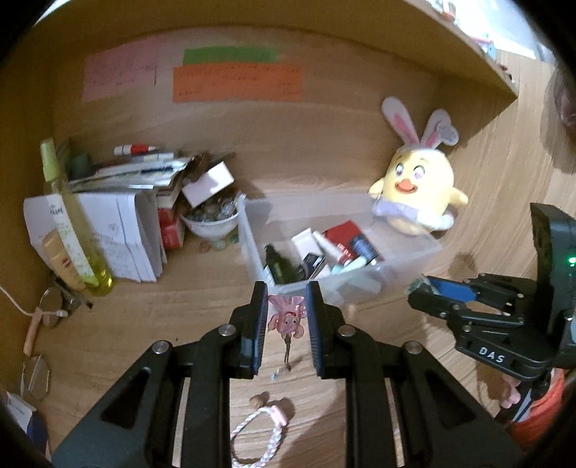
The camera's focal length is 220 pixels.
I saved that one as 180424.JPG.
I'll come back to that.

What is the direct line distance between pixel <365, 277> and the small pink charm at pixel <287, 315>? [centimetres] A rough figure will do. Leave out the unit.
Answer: 14
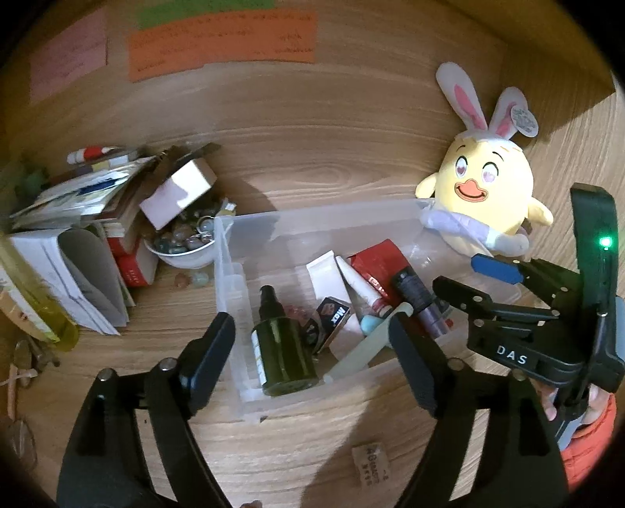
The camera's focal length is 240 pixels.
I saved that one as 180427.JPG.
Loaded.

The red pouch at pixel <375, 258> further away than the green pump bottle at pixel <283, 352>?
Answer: Yep.
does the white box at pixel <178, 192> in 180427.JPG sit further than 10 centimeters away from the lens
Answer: Yep.
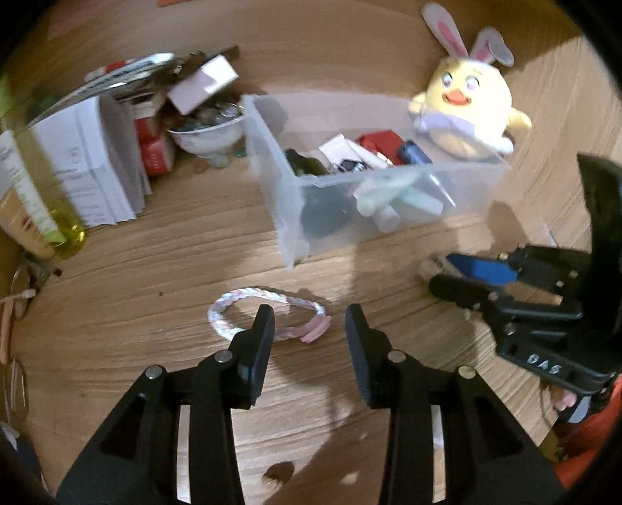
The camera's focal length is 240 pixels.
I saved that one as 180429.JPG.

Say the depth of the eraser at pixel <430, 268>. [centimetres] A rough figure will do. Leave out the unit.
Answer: 16
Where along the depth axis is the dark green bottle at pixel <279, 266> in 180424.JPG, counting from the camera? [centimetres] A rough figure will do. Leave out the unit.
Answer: 27
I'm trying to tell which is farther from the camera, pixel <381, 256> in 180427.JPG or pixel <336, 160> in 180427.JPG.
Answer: pixel <336, 160> in 180427.JPG
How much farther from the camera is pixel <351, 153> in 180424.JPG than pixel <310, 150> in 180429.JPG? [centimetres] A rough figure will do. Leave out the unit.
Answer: 13
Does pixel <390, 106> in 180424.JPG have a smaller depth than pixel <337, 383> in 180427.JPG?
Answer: Nope.
